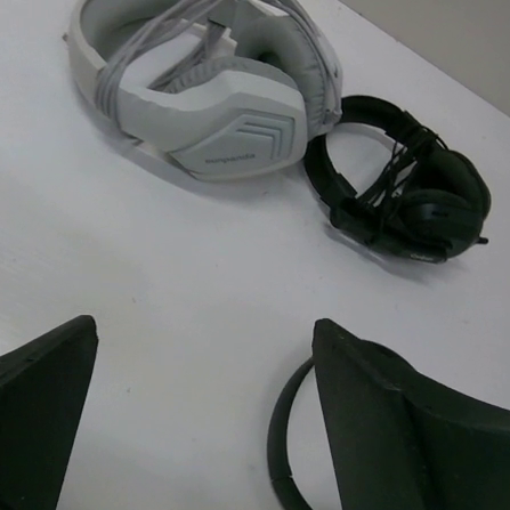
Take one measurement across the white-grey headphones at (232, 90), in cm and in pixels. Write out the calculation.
Actual size ≈ 19.9 cm
Edge pixels: (80, 90), (340, 90)
Size in the image = 340 - 80 = 260 px
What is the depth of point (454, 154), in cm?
42.9
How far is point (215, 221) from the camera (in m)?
0.369
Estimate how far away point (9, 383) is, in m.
0.089
